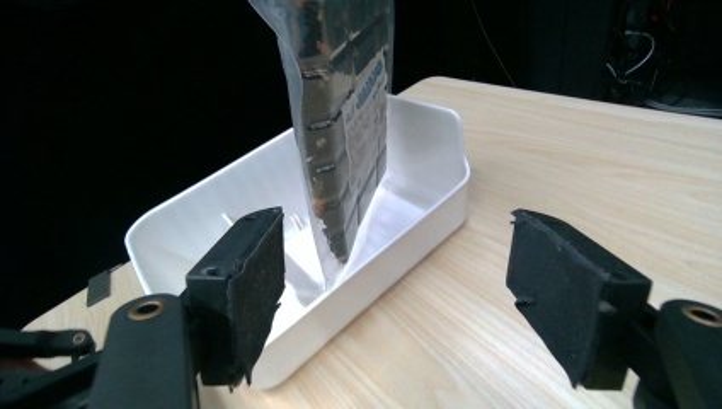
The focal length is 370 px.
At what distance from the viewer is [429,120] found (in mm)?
298

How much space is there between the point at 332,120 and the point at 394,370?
6.26 inches

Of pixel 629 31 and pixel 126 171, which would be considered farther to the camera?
pixel 629 31

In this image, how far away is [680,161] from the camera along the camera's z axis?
1.000 feet

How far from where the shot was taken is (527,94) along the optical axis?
45.1 centimetres

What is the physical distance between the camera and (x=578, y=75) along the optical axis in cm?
115.1

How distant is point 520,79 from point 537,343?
127.8 cm

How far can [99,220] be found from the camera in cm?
86.8

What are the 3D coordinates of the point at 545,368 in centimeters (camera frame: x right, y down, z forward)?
(10.6, 9.4, 21.0)

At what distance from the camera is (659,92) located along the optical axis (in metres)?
1.38

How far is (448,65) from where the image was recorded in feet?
4.50

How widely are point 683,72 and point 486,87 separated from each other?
137.2 centimetres

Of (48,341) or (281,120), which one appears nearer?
(48,341)

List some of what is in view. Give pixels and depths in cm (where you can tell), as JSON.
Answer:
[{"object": "clear printed bag", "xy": [344, 109]}, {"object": "white plastic bin", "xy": [426, 154], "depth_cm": 31.9}]

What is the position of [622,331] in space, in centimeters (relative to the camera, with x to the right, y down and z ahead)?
(4.8, 2.3, 6.7)

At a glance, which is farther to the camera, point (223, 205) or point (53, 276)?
point (53, 276)

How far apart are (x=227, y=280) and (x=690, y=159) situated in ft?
1.25

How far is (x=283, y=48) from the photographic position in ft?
0.52
